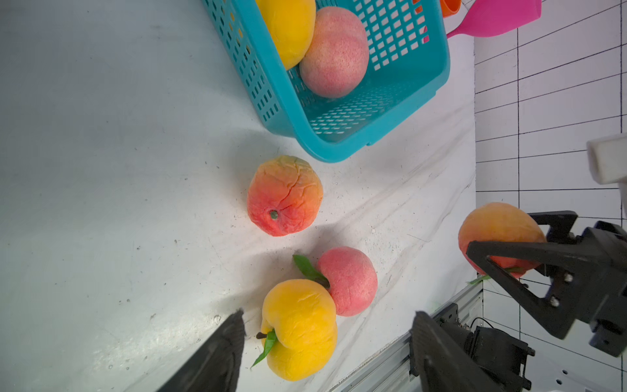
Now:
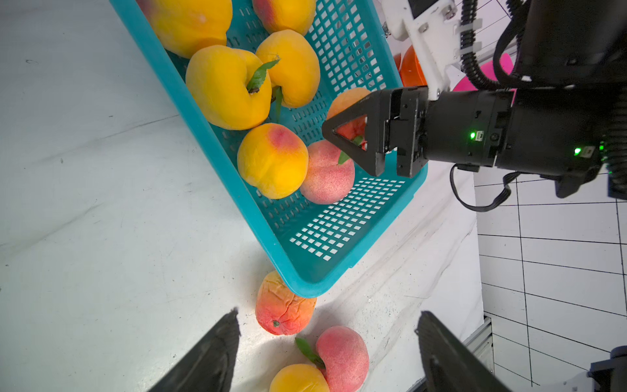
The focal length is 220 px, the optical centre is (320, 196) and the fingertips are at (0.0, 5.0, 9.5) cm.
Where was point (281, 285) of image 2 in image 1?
[280, 166]
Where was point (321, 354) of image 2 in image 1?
[324, 271]
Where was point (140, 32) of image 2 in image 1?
out of view
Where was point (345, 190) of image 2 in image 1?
[359, 71]
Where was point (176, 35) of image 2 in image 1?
out of view
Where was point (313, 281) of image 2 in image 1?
[328, 140]
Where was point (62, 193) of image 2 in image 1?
out of view
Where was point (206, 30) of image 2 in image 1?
out of view
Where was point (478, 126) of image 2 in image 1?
out of view
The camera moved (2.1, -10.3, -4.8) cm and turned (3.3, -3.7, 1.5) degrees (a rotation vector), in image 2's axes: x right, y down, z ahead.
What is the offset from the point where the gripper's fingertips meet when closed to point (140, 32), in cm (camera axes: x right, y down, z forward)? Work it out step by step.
In image 1: out of view, so can't triangulate
Depth by eye ~ 14.3 cm
Right of the camera ~ -11.8 cm
Down from the camera ~ -10.0 cm
From the fingertips = (right, down, depth) - fingertips = (-11.8, -10.0, 14.3) - (0.0, 5.0, 9.5) = (-11.8, -15.0, 4.8) cm
Would the fingertips close on that exact spot? no
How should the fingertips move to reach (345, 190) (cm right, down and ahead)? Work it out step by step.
In image 1: (359, 71)
Lens distortion: small
Corrected for the turn = (359, 71) rotated by (-3.3, 3.7, -1.5) degrees = (369, 85)
Parallax in y = 85 - 190 = -105 px
Pixels from centre = 85 - 196 = -111 px
Depth = (focal length * move down - pixels from centre * move ahead) / parallax = (220 * (-10.3) - (-111) * (-4.8)) / (-105) = (-2266 - 532.8) / (-105) = -2798.8 / (-105) = 26.7 cm
Right of the camera = (x - centre x) * depth / focal length = (345 - 320) * 26.7 / 220 = 3.0 cm
Down from the camera = (y - centre y) * depth / focal length = (190 - 196) * 26.7 / 220 = -0.7 cm
From the fingertips = (right, down, depth) - fingertips = (3.0, -0.7, 26.7) - (0.0, 5.0, 9.5) = (3.0, -5.7, 17.2) cm
Would the fingertips close on that exact spot? no
